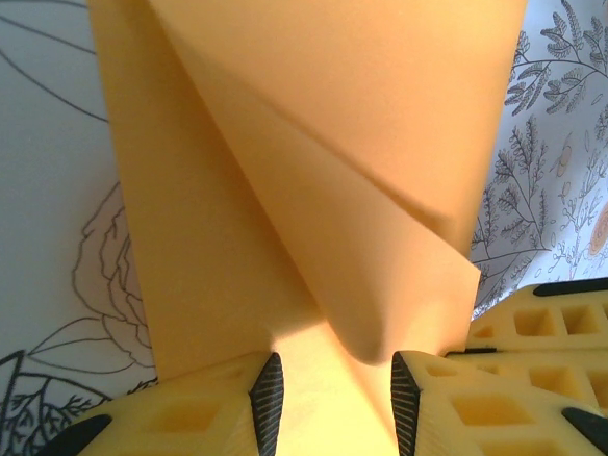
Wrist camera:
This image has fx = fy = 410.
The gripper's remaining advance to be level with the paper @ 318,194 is 0.6 centimeters.
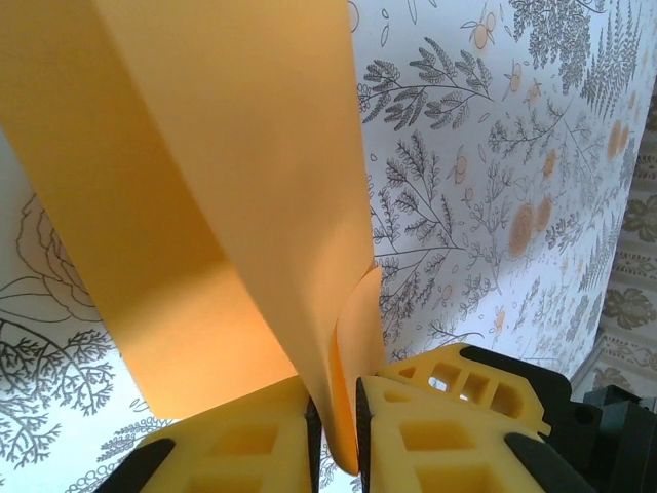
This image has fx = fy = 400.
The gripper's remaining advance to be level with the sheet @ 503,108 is 16.3 centimeters.
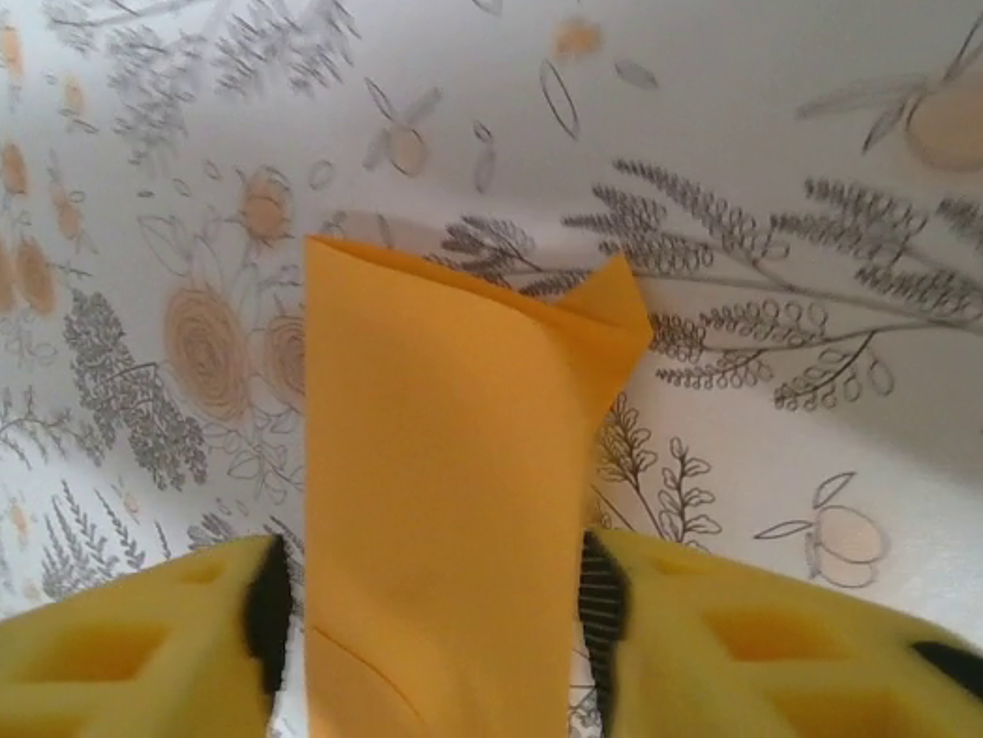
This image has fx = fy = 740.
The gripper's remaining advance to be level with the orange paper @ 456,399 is 5.4 centimeters.
